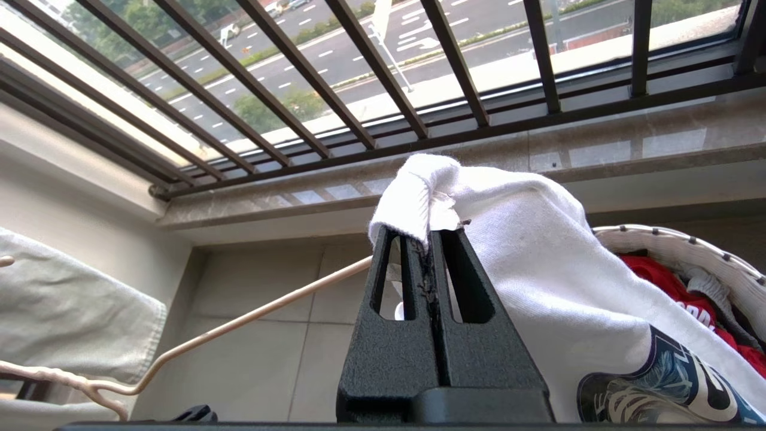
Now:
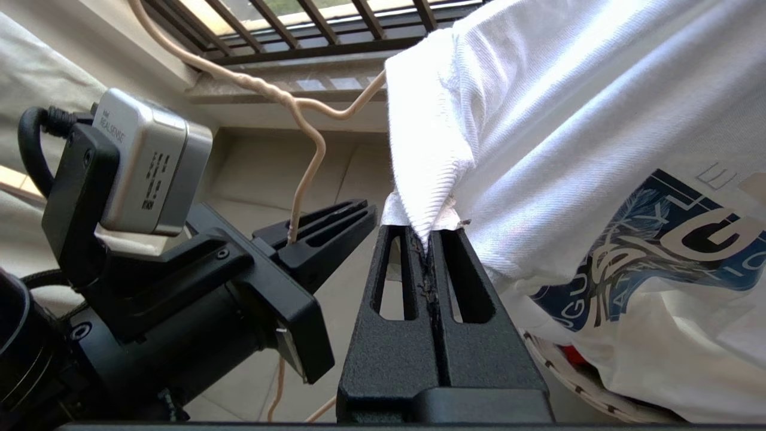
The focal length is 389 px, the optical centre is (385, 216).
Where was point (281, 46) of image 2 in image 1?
[240, 171]
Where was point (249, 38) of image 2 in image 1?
[210, 168]
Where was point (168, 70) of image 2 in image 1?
[137, 205]
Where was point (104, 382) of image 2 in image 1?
out of view
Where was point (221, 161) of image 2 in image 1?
[198, 280]
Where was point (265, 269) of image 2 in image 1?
out of view
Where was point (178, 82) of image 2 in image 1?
[148, 214]
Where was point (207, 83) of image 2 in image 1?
[176, 211]
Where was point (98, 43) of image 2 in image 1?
[68, 193]
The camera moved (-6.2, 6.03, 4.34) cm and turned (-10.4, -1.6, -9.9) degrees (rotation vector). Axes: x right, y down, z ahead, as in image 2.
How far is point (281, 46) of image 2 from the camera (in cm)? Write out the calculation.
Same point in image 1: (240, 171)
Lens distortion: small
Corrected for the turn = (240, 171) rotated by (10.4, 1.6, 9.9) degrees = (263, 74)
Disparity in y = 74 - 46 = 28 px
Pixels from centre = 74 - 216 = -142 px
Depth = (focal length * move down - pixels from centre * move ahead) / disparity = (389 * 6.03 - (-142) * 4.34) / 28 = (2345.67 - (-616.28)) / 28 = 2961.95 / 28 = 105.8 cm
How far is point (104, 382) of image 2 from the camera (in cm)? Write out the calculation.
Same point in image 1: out of view, so can't triangulate
Depth by eye ~ 13.3 cm
